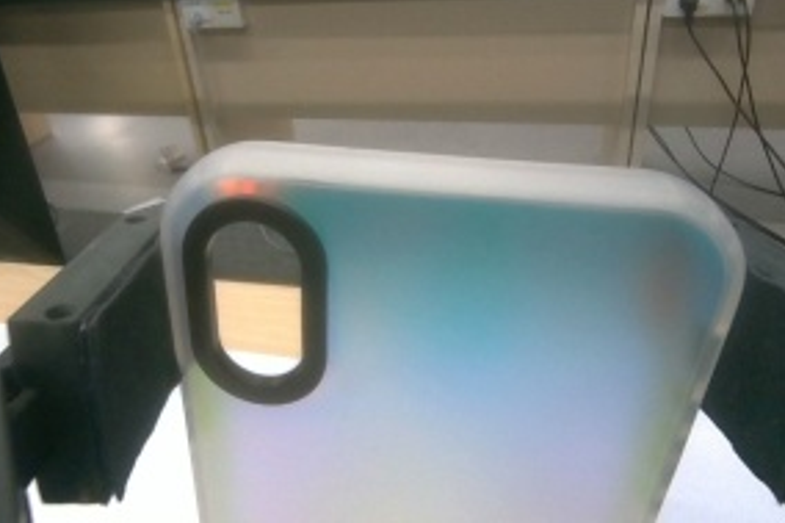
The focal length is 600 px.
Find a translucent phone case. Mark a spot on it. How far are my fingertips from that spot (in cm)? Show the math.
Where the fingertips would meet: pixel (412, 226), depth ~ 11.2 cm
Translucent phone case: pixel (457, 344), depth ~ 7.7 cm
Forward = object depth - fingertip depth = 7.7 - 11.2 = -3.5 cm
Right of the fingertips ~ 0.3 cm
Down from the fingertips ~ 1.3 cm
Straight-line distance = sqrt(forward**2 + right**2 + down**2) = sqrt((-3.5)**2 + 0.3**2 + 1.3**2) = 3.7 cm
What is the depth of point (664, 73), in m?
1.422
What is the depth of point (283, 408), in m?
0.084
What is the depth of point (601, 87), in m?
1.491
